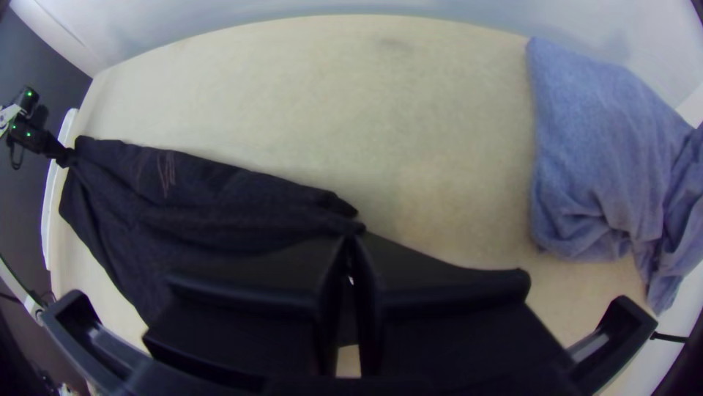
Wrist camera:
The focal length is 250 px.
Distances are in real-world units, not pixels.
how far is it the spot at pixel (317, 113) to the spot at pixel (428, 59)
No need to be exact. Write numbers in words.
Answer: Ninety-four millimetres.
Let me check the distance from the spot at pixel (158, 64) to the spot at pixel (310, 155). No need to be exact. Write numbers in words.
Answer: Three hundred nineteen millimetres.
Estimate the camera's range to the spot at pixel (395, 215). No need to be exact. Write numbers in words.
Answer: One hundred forty-six millimetres.
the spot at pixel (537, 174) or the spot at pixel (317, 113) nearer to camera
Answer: The spot at pixel (537, 174).
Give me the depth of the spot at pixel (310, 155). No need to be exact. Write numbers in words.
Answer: One hundred sixty-nine millimetres.
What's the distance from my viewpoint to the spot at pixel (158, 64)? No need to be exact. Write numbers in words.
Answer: Two hundred seventy-one millimetres.
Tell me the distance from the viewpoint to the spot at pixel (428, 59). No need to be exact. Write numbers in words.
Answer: One hundred seventy-four millimetres.
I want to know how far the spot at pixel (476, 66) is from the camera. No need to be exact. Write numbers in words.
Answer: One hundred sixty-five millimetres.
